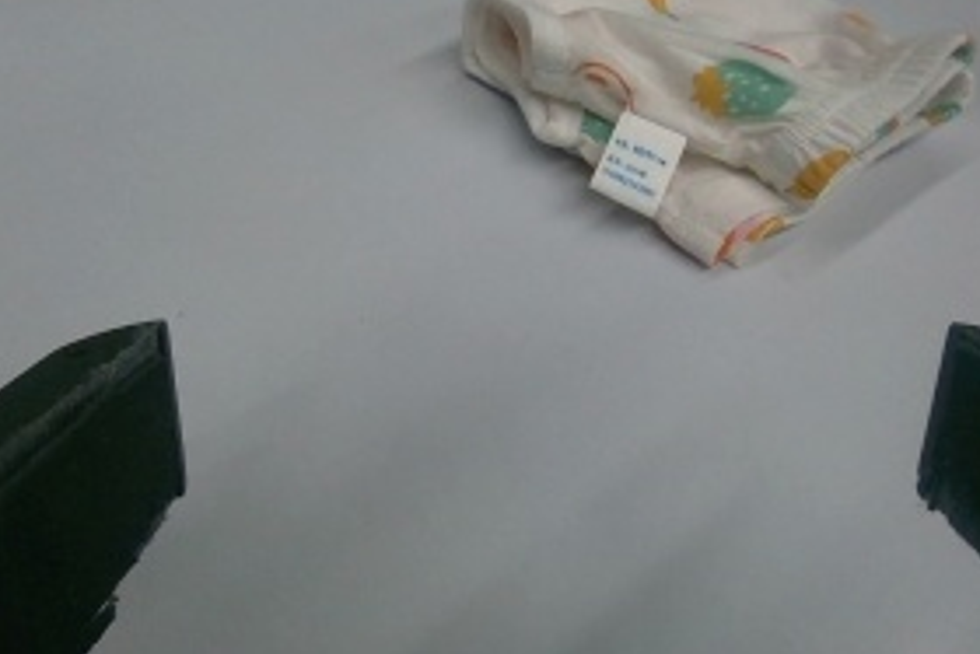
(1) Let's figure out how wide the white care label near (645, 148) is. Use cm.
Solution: My estimate is 1.9 centimetres.
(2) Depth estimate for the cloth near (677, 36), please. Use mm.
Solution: About 233 millimetres from the camera.
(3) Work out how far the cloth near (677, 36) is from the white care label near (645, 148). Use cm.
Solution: 4.2 centimetres or so.
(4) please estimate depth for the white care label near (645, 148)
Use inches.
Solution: Depth: 8.6 inches.
